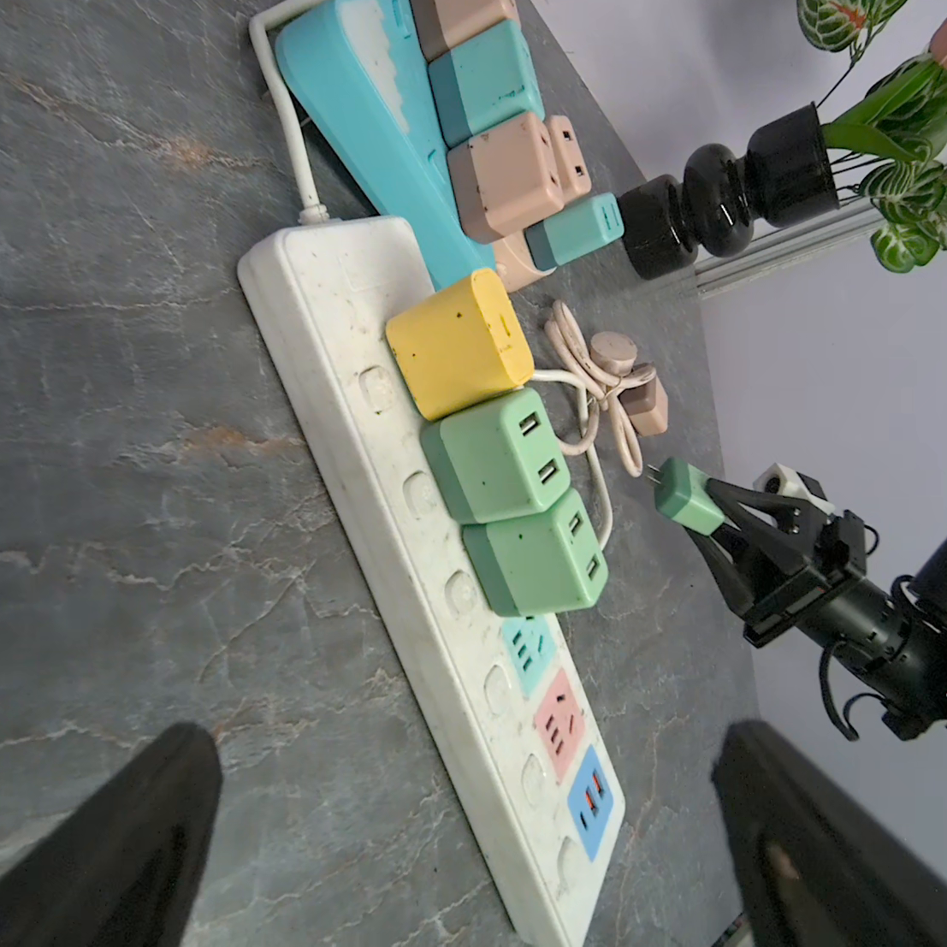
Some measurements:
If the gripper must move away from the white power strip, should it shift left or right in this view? right
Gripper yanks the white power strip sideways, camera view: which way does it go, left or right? right
